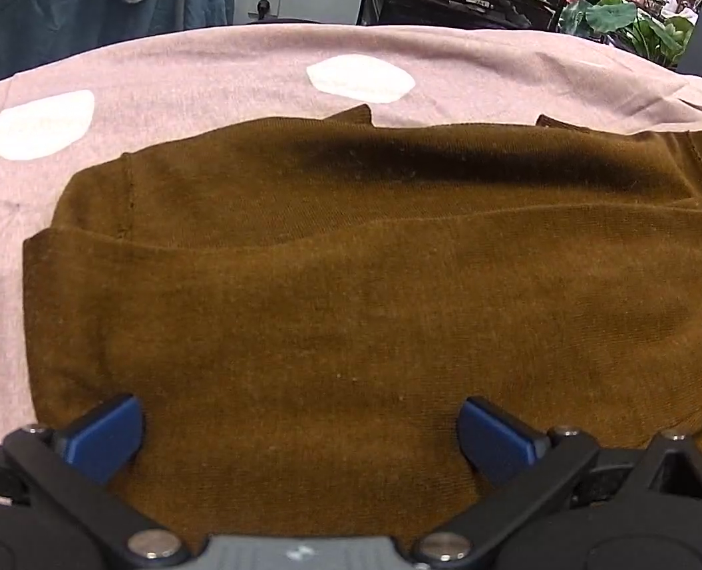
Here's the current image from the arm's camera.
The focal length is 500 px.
From where this photo was taken, how far away is the small sweater located at (x=360, y=281), in centimetres? Round it. Don't use digits.
Answer: Sixteen centimetres.
For point (x=7, y=156) and point (x=627, y=86), whose distance to the camera is larger?
Answer: Point (x=627, y=86).
how far away is point (x=296, y=180) from the camera in this shot
In centimetres, please. Round it. Don't use digits.
Answer: Nineteen centimetres.
In this picture, how far from the camera is point (x=194, y=317), in centimetres? Round it. Don't use digits.
Answer: Fourteen centimetres.
